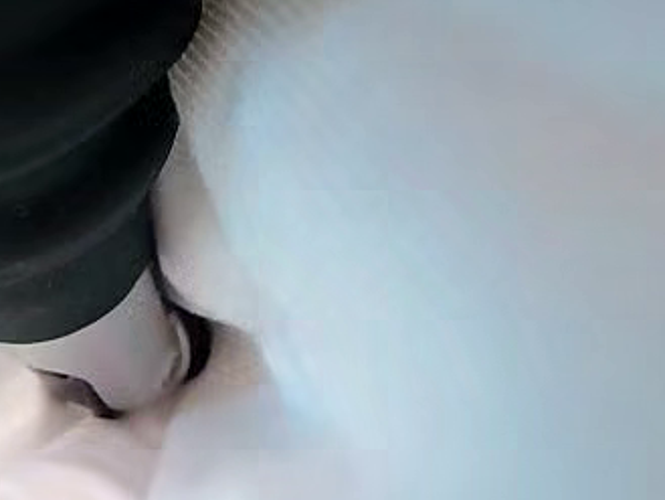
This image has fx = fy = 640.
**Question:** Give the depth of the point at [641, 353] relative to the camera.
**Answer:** Looking through the camera, the point at [641, 353] is about 0.071 metres away.

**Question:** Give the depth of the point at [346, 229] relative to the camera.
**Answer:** Looking through the camera, the point at [346, 229] is about 0.075 metres away.

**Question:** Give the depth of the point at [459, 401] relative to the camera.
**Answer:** Looking through the camera, the point at [459, 401] is about 0.073 metres away.

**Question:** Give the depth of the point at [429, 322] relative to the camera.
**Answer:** Looking through the camera, the point at [429, 322] is about 0.073 metres away.

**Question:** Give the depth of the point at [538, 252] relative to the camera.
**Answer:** Looking through the camera, the point at [538, 252] is about 0.072 metres away.

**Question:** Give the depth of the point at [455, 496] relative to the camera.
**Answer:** Looking through the camera, the point at [455, 496] is about 0.073 metres away.

